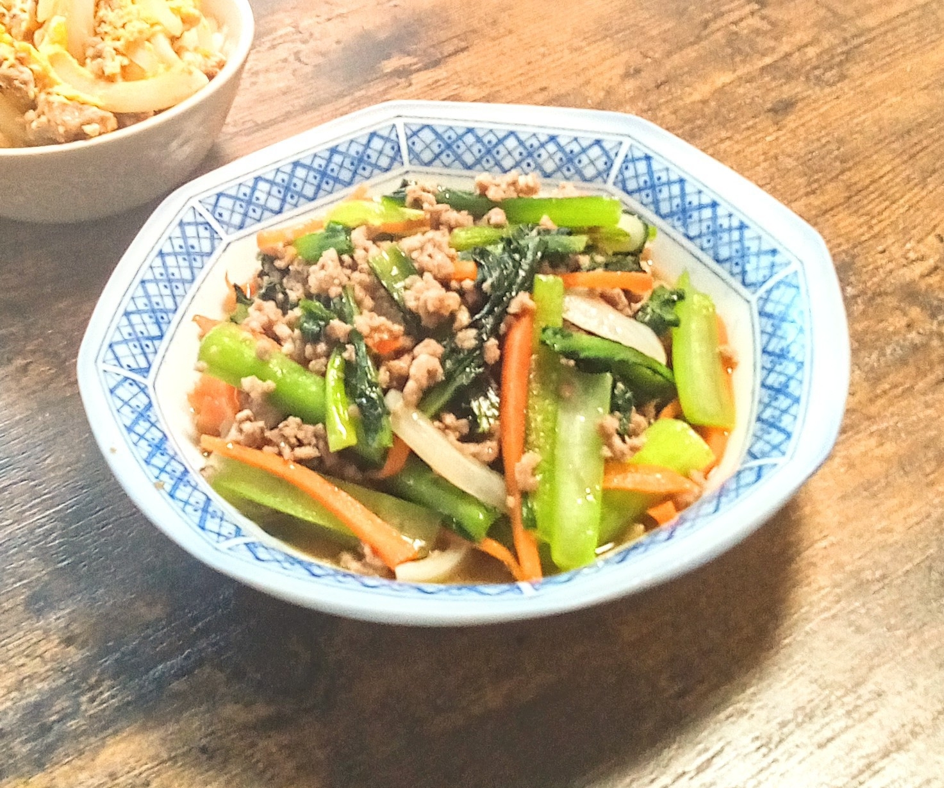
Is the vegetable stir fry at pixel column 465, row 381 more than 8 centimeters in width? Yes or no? Yes.
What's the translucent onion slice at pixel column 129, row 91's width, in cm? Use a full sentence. Edge to edge, the translucent onion slice at pixel column 129, row 91 spans 0.8 centimeters.
